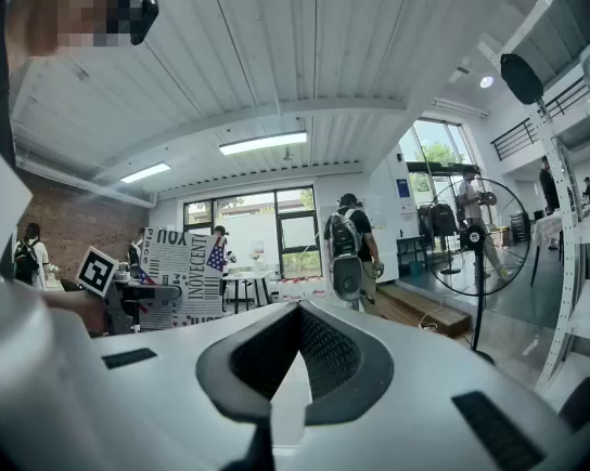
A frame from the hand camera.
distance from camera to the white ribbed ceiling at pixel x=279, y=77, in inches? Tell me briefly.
The z-distance from the camera to the white ribbed ceiling at pixel x=279, y=77 is 52.3 in.
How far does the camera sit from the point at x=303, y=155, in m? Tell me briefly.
The point at x=303, y=155 is at a depth of 3.138 m.
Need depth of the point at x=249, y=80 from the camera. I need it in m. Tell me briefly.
The camera sees the point at x=249, y=80 at a depth of 1.330 m.
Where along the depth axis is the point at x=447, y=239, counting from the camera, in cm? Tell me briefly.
From where the picture was taken, the point at x=447, y=239 is about 339.5 cm away.
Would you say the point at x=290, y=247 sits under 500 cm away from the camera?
Yes.
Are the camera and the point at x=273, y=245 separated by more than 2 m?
Yes.
